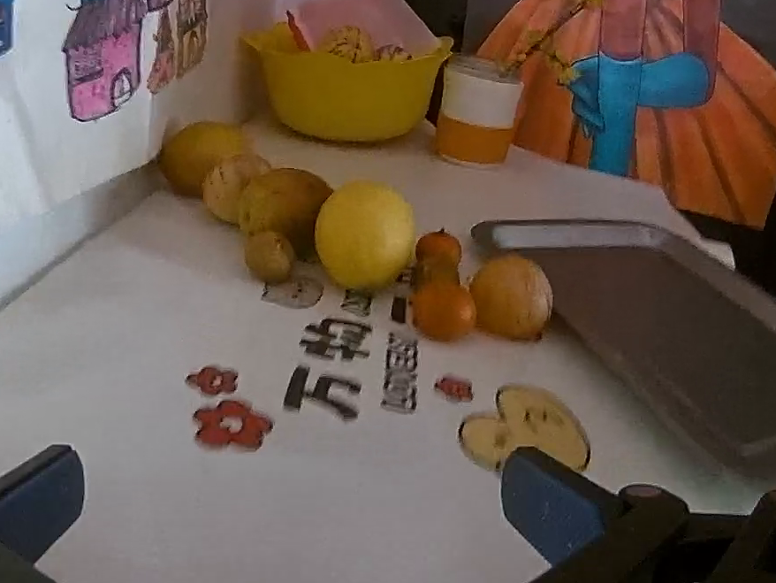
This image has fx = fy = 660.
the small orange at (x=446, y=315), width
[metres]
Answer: 0.032 m
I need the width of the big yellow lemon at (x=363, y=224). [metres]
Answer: 0.055 m
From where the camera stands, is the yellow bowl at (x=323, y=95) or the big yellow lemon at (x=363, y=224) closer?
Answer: the big yellow lemon
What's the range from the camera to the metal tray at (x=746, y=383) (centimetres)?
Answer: 31.0 cm
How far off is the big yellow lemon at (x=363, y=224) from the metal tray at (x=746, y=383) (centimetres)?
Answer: 24.4 cm
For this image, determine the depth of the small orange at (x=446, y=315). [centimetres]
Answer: 32.3 cm
